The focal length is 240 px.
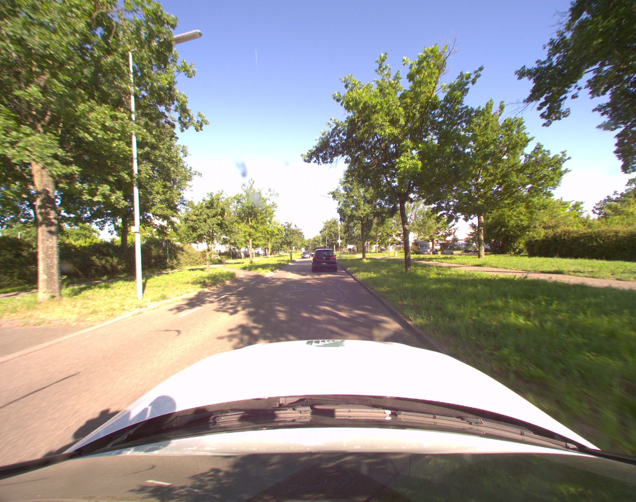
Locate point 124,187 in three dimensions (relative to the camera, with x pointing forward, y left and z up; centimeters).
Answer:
(873, 729, 224)

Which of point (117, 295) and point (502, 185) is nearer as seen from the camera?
point (117, 295)

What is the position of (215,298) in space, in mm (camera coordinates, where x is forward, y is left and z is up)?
(8531, 3833, -1745)

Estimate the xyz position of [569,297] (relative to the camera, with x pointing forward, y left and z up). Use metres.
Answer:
(5.19, -5.39, -1.04)

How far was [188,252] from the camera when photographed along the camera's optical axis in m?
27.9

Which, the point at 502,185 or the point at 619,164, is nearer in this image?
the point at 619,164

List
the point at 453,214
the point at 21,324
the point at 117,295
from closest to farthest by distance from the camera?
the point at 21,324
the point at 117,295
the point at 453,214

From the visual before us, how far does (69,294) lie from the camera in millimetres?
7321

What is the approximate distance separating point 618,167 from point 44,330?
62.8 feet

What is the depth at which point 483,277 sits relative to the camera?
8.75 m

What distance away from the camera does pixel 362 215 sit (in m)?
21.3

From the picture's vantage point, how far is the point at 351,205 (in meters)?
23.1

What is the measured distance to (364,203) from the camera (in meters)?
24.0

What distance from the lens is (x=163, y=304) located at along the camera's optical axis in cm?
790

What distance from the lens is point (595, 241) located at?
52.7ft

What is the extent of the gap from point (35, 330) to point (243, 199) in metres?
20.0

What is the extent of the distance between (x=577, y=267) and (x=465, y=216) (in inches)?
478

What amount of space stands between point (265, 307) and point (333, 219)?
62.0 m

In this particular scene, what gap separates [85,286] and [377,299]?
1339 centimetres

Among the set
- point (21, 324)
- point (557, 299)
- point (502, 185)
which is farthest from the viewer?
point (502, 185)

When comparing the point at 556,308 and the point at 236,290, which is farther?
the point at 236,290

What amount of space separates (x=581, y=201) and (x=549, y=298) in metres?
39.5

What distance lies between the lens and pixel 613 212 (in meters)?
27.7
